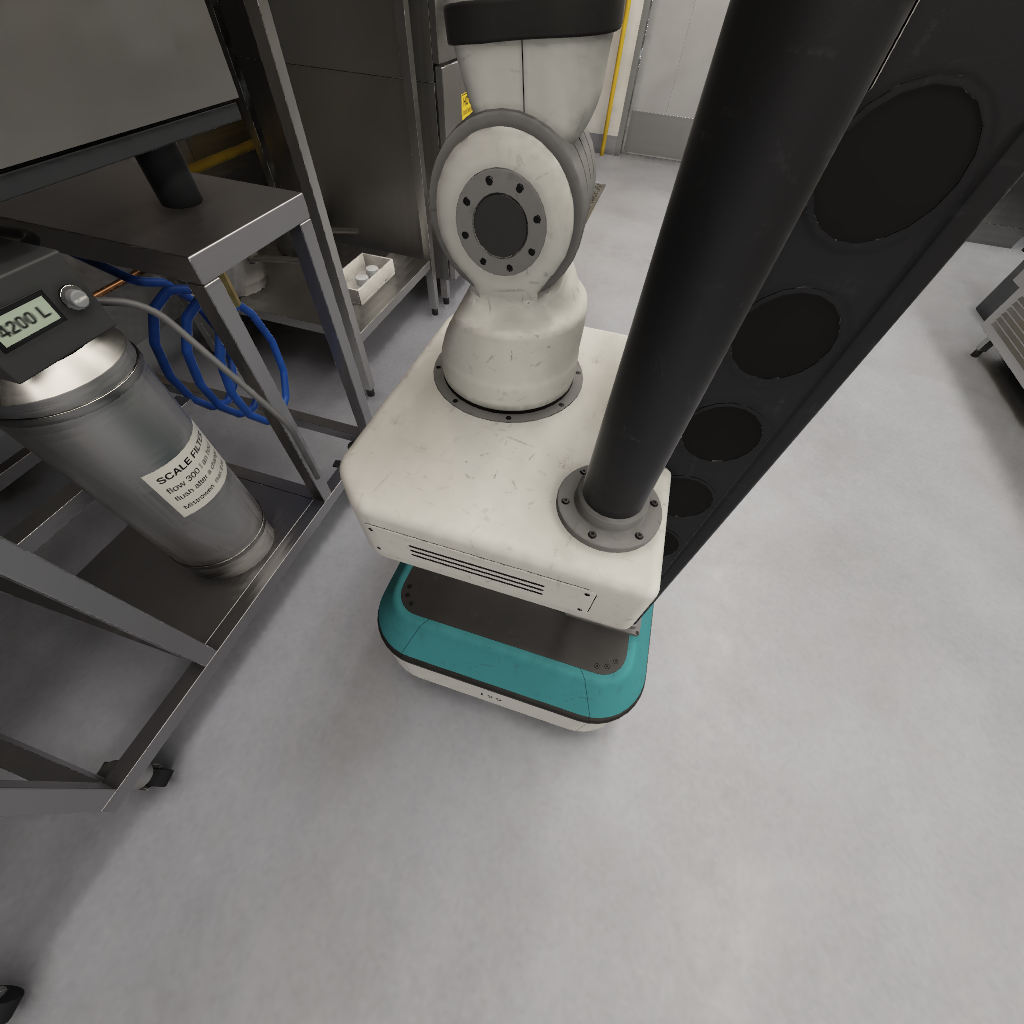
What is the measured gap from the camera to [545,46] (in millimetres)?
225

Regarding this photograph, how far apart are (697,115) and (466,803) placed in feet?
3.09

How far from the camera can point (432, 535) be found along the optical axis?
0.34 m

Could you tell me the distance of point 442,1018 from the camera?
611 mm

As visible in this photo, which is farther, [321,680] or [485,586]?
[321,680]

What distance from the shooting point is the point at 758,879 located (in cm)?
72.0

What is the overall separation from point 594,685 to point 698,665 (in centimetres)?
41.8

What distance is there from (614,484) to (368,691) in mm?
802

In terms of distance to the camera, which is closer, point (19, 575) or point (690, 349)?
point (690, 349)

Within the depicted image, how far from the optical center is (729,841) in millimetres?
749

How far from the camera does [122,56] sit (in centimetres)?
42.5

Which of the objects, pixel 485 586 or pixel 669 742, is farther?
pixel 669 742

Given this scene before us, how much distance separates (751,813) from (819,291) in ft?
3.05

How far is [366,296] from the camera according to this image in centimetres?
133.7

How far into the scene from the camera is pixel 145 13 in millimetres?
433

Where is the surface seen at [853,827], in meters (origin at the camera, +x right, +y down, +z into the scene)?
(0.651, 0.601, 0.770)

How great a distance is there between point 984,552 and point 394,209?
7.211ft

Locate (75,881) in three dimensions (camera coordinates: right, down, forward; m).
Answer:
(-0.732, 0.620, 0.678)

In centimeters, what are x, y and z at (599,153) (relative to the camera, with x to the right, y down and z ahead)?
(68.0, -278.5, 314.0)

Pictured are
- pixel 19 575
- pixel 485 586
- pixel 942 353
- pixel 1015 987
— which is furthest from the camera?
pixel 942 353

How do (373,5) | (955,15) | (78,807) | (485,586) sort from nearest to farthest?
(955,15), (485,586), (78,807), (373,5)

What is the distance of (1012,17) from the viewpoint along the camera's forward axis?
15.6 centimetres

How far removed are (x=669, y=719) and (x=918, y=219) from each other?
0.89 meters
